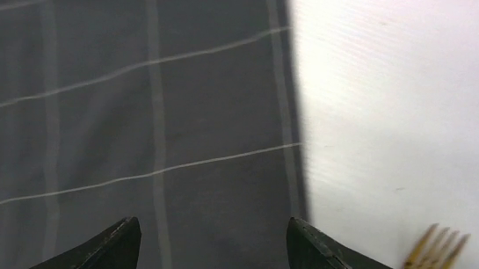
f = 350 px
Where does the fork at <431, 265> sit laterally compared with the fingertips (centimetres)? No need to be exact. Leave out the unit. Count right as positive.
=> +14
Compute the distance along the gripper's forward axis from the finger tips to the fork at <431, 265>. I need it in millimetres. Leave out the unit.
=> 16
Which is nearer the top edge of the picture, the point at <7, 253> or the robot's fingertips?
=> the robot's fingertips
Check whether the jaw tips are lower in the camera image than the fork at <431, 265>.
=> no
